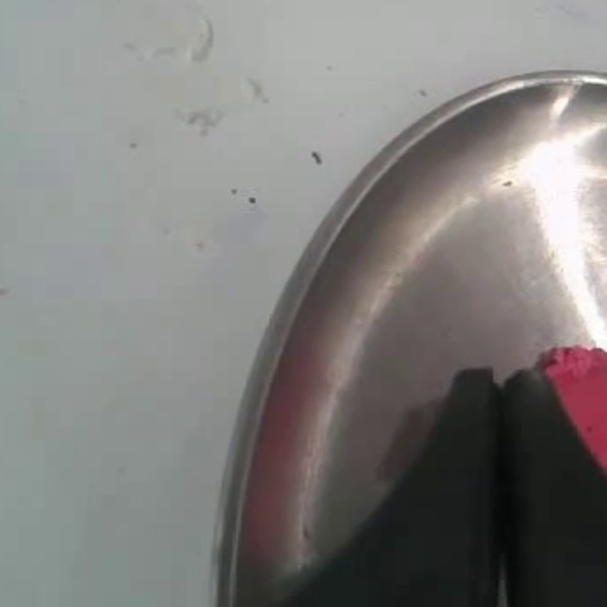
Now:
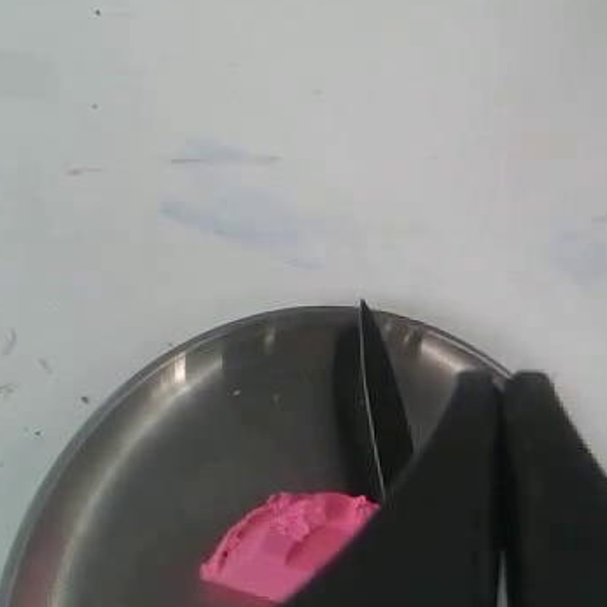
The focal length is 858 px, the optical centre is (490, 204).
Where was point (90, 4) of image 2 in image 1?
out of view
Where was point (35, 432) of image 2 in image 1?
[251, 199]
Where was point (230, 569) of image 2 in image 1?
hidden
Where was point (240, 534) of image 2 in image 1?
hidden
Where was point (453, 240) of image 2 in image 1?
out of view
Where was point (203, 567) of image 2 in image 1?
hidden
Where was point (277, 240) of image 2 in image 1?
out of view
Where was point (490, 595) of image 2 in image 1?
on the gripper
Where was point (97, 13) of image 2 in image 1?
out of view
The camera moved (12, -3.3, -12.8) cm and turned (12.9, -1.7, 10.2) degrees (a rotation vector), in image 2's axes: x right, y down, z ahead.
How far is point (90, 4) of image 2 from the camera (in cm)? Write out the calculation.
In image 1: out of view, so can't triangulate
Depth ≈ 44.8 cm
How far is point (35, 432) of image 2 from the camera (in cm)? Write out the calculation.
In image 1: (251, 199)
Lens distortion: too large to triangulate
Depth ≈ 30.9 cm
